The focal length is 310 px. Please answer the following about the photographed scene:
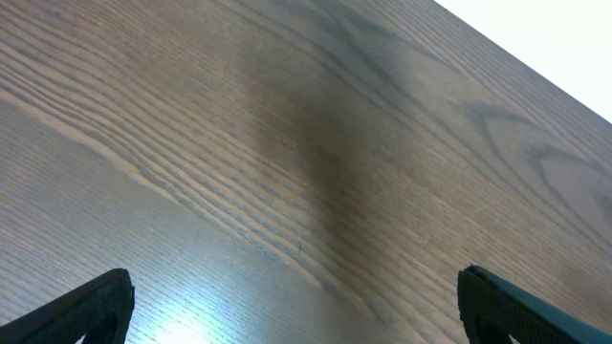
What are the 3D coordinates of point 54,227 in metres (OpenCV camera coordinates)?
(-0.216, 0.047, 0.262)

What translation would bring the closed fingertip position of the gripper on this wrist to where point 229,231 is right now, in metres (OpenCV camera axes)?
(-0.072, 0.021, 0.193)

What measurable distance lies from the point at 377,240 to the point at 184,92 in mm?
241

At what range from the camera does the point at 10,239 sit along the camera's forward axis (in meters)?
0.255

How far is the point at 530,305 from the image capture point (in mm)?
65

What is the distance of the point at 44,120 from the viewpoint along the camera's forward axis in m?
0.273

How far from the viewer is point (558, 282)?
0.350 m

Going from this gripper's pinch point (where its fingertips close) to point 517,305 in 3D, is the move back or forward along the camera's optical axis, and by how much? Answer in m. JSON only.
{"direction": "back", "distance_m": 0.029}

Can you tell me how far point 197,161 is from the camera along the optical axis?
0.293 meters

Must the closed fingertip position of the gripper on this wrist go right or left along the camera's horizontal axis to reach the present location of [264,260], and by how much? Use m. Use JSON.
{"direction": "left", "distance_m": 0.040}

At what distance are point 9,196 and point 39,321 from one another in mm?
279

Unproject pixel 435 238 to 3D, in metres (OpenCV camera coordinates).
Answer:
(0.135, 0.070, 0.328)

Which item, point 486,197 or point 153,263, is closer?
point 153,263

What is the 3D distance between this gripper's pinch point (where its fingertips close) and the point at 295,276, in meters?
0.210

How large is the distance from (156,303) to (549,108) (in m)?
0.491

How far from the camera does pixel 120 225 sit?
0.272m

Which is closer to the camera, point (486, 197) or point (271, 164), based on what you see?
point (271, 164)

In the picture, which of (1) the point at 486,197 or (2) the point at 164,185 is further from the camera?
(1) the point at 486,197

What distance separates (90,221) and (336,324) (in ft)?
0.791

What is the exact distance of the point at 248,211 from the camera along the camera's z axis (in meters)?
0.295

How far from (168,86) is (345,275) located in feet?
0.825

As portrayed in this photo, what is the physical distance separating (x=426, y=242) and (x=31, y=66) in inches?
16.30

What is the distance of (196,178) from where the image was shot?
0.952ft

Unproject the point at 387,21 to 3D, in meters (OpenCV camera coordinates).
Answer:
(0.093, -0.175, 0.358)

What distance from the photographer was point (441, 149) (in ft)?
1.136
